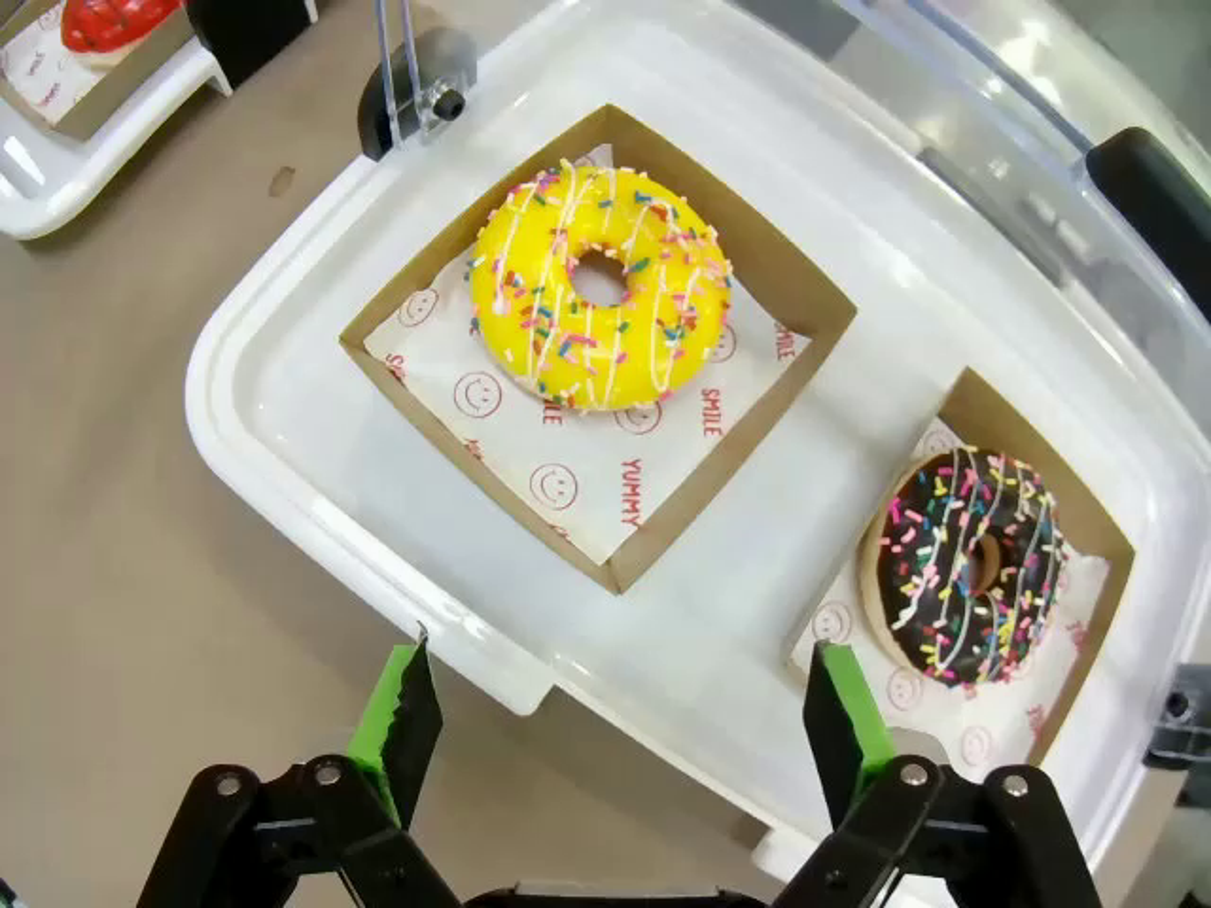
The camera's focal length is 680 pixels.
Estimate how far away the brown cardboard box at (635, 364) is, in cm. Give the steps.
Actual span ≈ 13.4 cm
Edge pixels: (468, 210), (741, 462)
Apparent span = √((741 − 468)² + (462 − 210)²) = 372 px
Distance = focal length × actual span ÷ apparent span = 680 × 13.4 ÷ 372 = 24.5 cm
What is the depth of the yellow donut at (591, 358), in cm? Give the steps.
Actual span ≈ 9.2 cm
Edge pixels: (490, 215), (704, 362)
Apparent span = √((704 − 490)² + (362 − 215)²) = 260 px
Distance = focal length × actual span ÷ apparent span = 680 × 9.2 ÷ 260 = 24.1 cm
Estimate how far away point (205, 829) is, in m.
0.075
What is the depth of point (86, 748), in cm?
21.0
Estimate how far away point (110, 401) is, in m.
0.234
